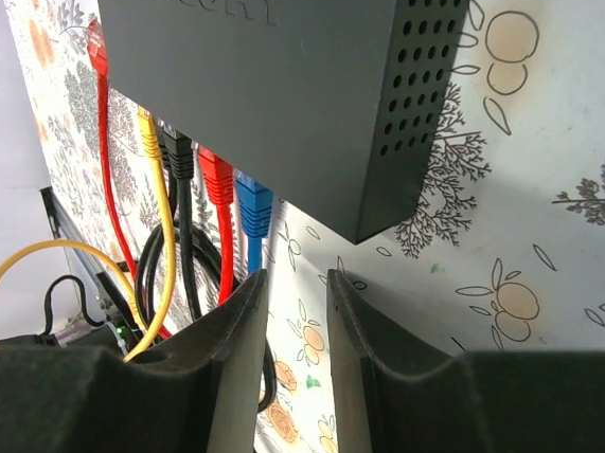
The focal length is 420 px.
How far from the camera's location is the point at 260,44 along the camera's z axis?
105mm

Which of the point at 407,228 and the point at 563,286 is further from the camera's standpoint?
the point at 407,228

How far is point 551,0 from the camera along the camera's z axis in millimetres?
77

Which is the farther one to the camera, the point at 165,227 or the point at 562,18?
the point at 165,227

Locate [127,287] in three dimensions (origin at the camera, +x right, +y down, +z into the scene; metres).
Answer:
(-0.152, 0.053, 0.361)

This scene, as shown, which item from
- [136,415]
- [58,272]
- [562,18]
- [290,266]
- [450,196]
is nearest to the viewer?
[136,415]

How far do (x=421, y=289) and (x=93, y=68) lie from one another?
10.21 inches

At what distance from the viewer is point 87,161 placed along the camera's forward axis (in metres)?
0.38

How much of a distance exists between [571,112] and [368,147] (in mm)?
40

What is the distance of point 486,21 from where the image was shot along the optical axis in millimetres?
86

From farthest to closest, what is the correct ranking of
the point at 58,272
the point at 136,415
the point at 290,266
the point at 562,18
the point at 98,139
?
1. the point at 58,272
2. the point at 98,139
3. the point at 290,266
4. the point at 562,18
5. the point at 136,415

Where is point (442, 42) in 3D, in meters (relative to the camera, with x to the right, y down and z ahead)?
(0.030, -0.039, 0.088)

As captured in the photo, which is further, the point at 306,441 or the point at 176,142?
the point at 306,441

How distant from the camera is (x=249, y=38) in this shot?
10.8 cm

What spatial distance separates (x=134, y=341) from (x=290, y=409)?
287 mm

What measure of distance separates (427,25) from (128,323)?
45.4 cm

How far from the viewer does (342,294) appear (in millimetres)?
116

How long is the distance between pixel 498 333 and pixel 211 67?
0.364 ft

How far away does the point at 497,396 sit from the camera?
0.03 meters

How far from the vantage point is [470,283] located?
4.29 inches

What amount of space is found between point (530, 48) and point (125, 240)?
0.34 m

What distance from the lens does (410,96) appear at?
0.09 meters

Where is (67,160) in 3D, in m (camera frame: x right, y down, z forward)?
(-0.253, -0.071, 0.443)
